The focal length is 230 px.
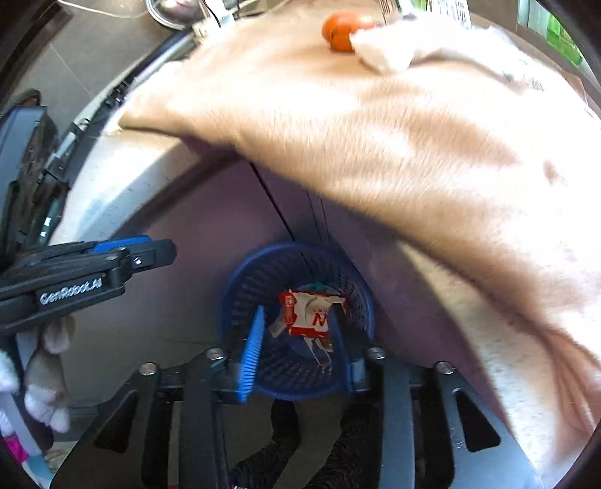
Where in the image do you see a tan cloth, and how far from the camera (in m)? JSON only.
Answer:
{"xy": [375, 131], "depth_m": 0.092}

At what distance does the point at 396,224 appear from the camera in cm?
8.5

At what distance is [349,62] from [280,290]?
0.46 meters

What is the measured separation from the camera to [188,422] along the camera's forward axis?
0.04m

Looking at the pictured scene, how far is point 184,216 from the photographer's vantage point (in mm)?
248

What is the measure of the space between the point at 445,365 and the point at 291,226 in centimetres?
34.4

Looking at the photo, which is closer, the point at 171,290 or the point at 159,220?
the point at 159,220

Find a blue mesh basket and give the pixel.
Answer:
[233, 296]

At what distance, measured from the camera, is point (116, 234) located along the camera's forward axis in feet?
0.62

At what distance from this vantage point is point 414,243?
8.6 cm

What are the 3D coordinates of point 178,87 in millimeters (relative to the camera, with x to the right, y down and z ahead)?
(-118, -162, 167)

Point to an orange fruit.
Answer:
[338, 29]

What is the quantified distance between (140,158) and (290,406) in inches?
35.28

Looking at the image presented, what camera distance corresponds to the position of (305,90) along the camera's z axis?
115 mm

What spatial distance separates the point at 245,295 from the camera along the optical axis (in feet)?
1.36

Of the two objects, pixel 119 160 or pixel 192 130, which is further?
pixel 119 160

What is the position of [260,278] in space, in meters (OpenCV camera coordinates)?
(-0.068, 0.053, 0.428)

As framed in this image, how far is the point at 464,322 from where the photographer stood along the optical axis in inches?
2.89

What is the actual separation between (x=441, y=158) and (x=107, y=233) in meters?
0.27

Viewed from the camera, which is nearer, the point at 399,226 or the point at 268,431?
the point at 399,226
